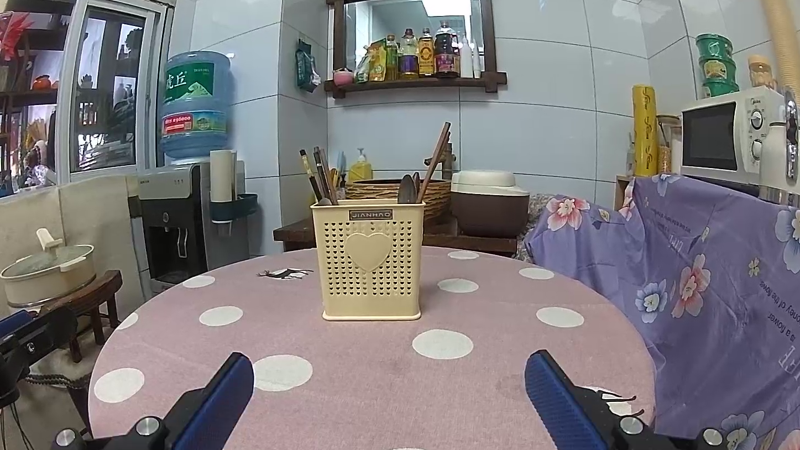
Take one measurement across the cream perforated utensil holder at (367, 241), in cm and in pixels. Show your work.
Real size ≈ 13.1 cm
Opposite edges: (318, 259), (420, 259)
Apparent size = 420 − 318 = 102 px
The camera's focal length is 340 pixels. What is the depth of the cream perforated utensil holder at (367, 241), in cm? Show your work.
Depth = focal length × real size ÷ apparent size = 340 × 13.1 ÷ 102 = 43.7 cm
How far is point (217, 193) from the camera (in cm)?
97.2
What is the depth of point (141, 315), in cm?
44.0
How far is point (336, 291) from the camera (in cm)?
44.5
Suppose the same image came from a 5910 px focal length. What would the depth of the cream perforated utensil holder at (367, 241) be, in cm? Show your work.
Depth = focal length × real size ÷ apparent size = 5910 × 13.1 ÷ 102 = 759.0 cm
